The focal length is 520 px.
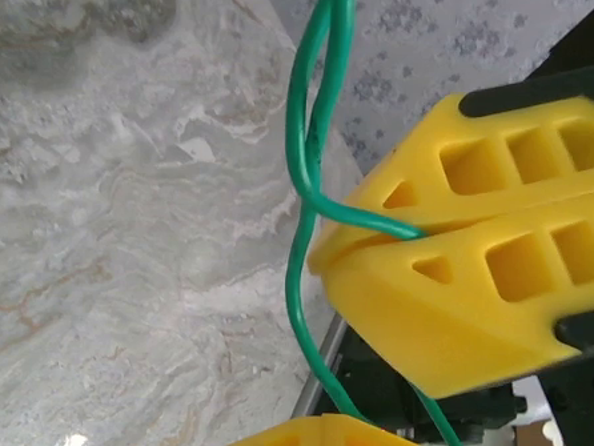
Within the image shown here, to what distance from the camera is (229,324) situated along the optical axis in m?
0.376

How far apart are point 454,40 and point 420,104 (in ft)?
0.269

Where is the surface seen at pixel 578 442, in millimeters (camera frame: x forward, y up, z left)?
(128, -56, -72)

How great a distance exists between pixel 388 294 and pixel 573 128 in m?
0.050

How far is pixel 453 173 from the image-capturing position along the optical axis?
0.099 metres

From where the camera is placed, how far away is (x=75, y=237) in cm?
29.6

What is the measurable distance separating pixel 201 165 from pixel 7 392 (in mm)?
207

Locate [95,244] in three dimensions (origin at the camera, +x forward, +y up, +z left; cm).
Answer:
(30.5, -1.3, 11.7)

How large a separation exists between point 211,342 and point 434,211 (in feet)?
0.965

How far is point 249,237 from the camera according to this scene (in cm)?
42.1

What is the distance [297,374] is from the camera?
42.4 centimetres

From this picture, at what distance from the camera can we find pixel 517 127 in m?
0.095

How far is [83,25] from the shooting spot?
0.342 m

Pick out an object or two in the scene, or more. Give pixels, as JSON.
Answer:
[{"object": "green cable", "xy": [309, 129]}]

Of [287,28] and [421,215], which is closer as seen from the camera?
[421,215]

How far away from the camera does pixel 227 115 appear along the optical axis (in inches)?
17.39

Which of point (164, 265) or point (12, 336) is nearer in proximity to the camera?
point (12, 336)
